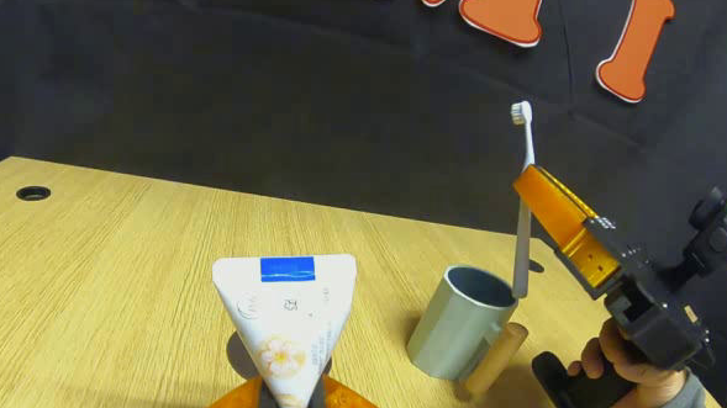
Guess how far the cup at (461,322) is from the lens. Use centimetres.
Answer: 34.0 cm
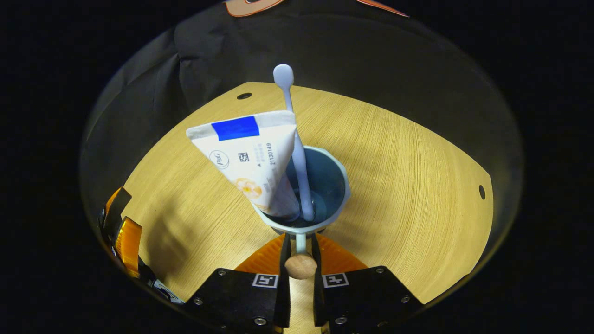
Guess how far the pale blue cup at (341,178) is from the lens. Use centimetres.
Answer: 12.2 cm
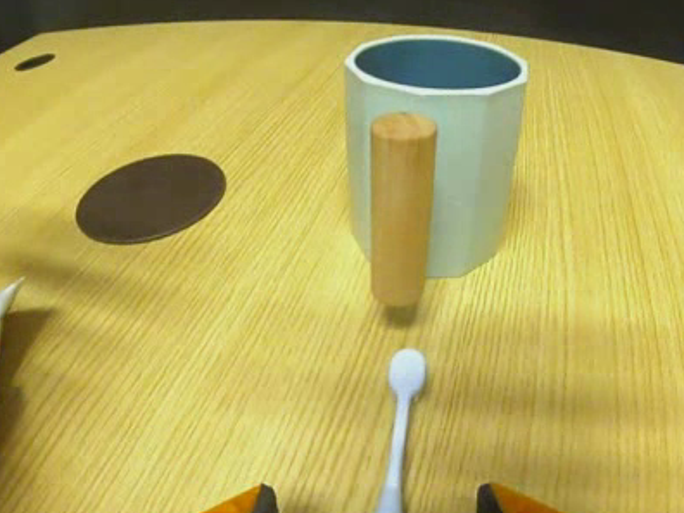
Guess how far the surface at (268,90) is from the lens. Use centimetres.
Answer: 40.6 cm
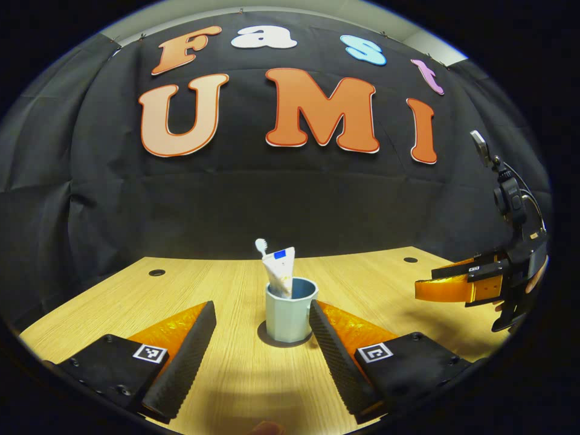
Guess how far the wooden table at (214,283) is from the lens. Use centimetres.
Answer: 45.2 cm
